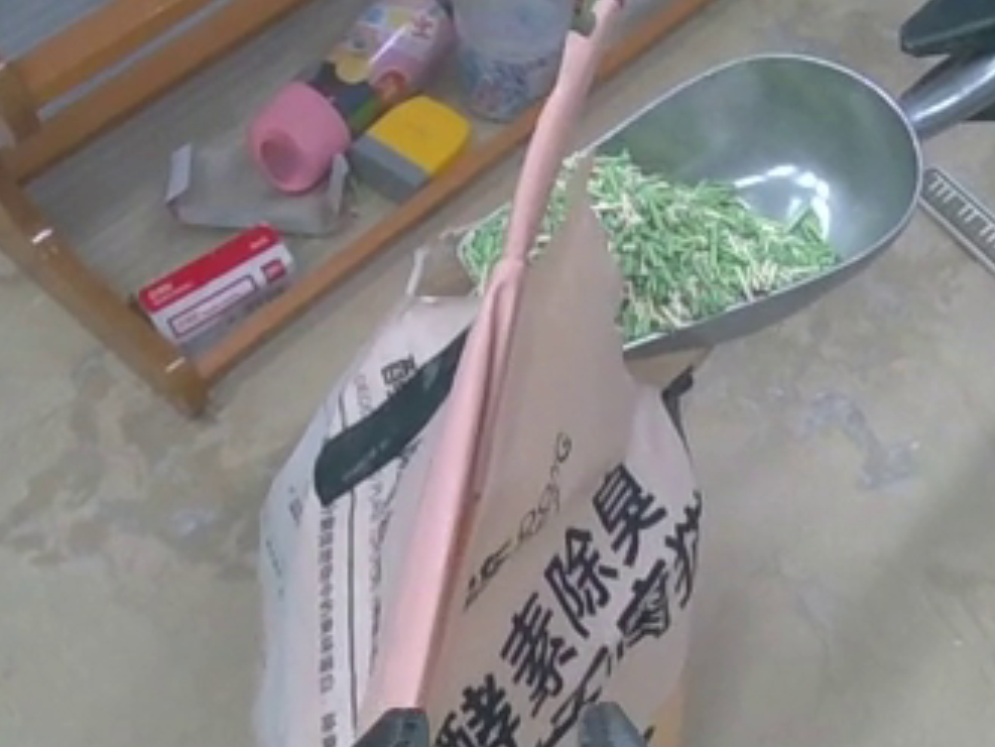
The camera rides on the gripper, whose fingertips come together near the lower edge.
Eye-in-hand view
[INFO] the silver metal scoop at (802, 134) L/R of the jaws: Right.
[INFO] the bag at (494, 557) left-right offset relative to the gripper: 6 millimetres to the left.
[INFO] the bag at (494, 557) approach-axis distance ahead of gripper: 80 millimetres.
